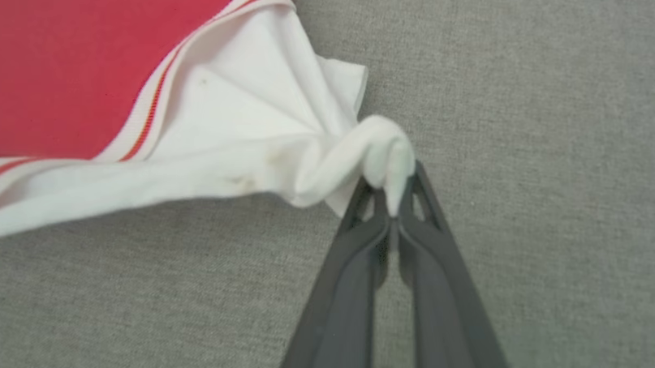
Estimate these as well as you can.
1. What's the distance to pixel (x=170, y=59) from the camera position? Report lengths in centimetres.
Roughly 17.6 cm from the viewpoint.
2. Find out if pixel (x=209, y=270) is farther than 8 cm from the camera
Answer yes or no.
yes
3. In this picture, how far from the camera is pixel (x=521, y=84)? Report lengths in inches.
Its depth is about 6.8 in.
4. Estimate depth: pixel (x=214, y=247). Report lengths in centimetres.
The depth is 16.3 cm.
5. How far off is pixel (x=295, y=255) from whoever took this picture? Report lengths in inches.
The depth is 6.2 in.
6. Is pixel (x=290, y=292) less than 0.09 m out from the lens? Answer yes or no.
no
